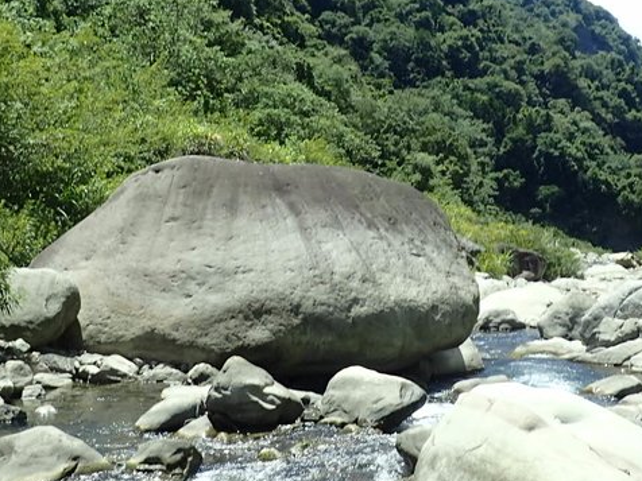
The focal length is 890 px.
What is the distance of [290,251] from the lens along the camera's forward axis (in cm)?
862

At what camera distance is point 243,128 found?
2258 centimetres

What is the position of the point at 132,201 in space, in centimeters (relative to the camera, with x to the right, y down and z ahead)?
(-188, -39, 936)

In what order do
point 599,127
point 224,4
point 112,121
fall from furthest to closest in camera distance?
point 599,127 → point 224,4 → point 112,121

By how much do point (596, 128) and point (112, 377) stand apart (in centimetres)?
6684

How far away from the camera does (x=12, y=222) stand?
11.0 metres

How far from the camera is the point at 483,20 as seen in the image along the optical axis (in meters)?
74.6

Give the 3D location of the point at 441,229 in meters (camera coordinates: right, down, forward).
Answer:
(1.39, -0.12, 10.08)

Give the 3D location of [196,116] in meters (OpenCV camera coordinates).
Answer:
(-3.05, -3.10, 22.92)

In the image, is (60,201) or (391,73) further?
(391,73)

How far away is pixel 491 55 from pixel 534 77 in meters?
5.04

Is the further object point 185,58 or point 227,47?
point 227,47

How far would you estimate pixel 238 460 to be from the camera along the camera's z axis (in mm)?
6184

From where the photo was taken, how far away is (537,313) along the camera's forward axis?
47.8 ft

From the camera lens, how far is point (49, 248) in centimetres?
973

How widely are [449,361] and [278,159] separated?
476 inches

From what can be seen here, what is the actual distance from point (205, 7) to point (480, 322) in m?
24.7

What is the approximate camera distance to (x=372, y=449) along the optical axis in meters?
6.43

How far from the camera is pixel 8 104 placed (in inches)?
454

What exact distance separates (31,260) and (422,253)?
4357 mm

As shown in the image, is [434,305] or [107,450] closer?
[107,450]

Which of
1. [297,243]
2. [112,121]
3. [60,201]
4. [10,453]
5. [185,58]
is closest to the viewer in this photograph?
[10,453]

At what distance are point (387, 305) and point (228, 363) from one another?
1.74m
